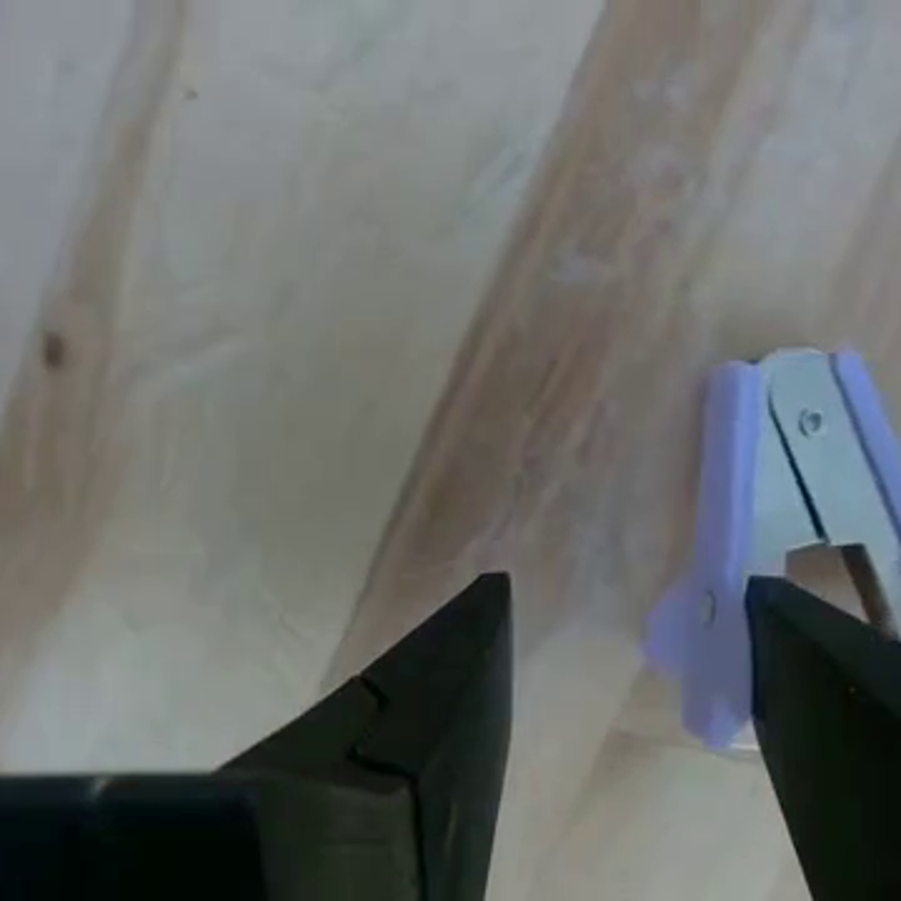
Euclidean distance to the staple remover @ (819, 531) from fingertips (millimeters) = 29
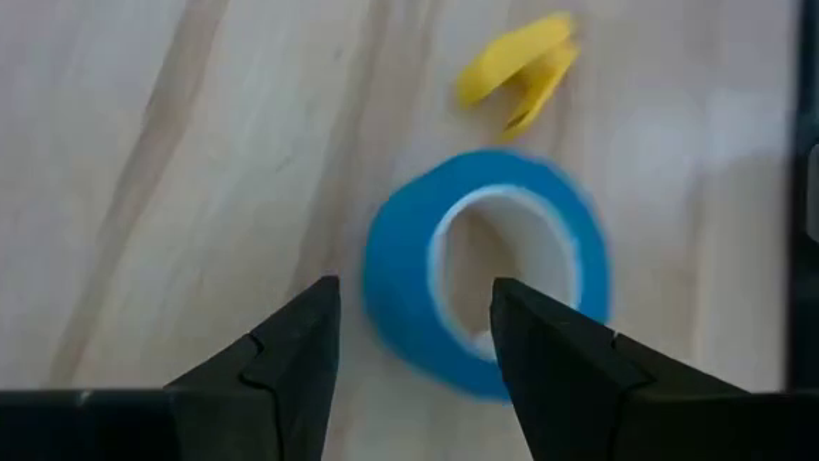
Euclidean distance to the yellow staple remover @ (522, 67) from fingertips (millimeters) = 75
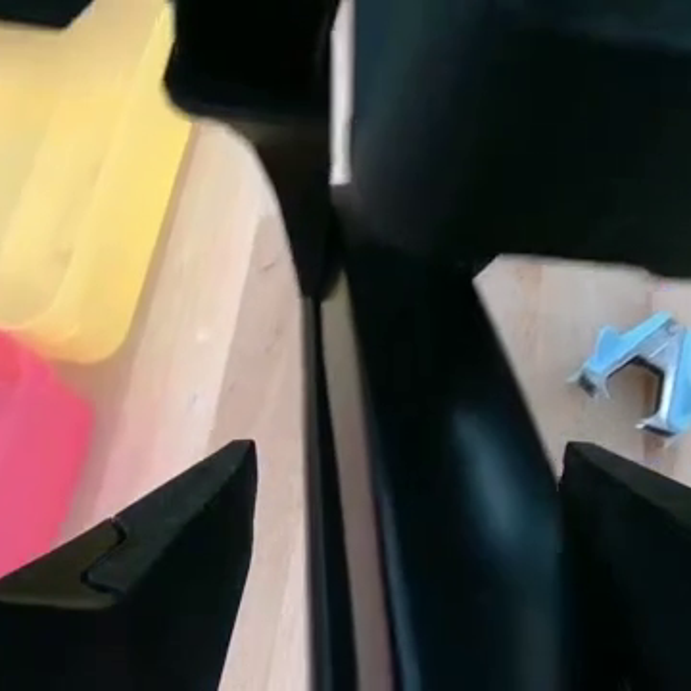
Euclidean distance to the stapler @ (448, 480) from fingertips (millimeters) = 20
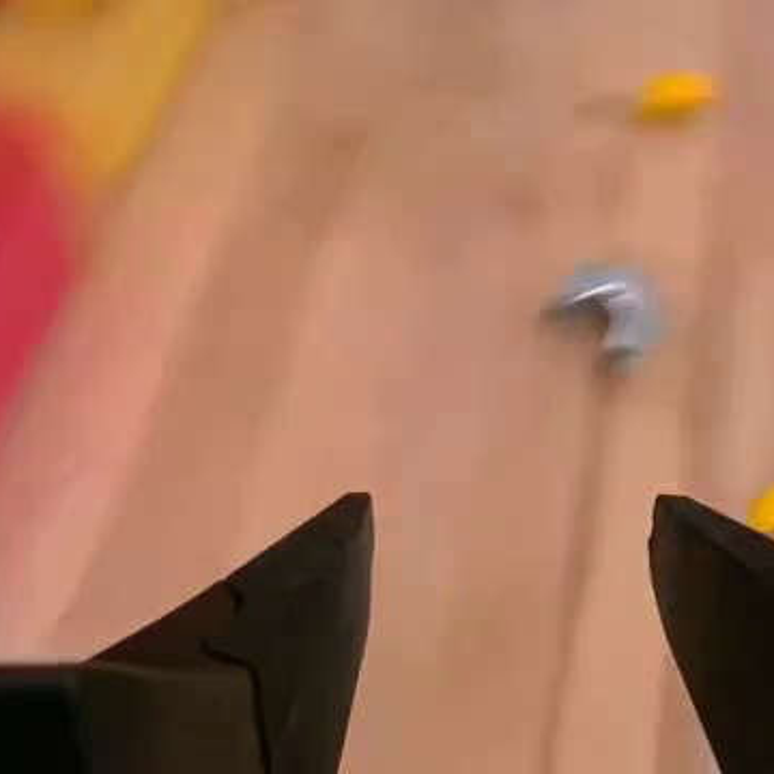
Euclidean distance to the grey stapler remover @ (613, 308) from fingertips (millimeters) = 242
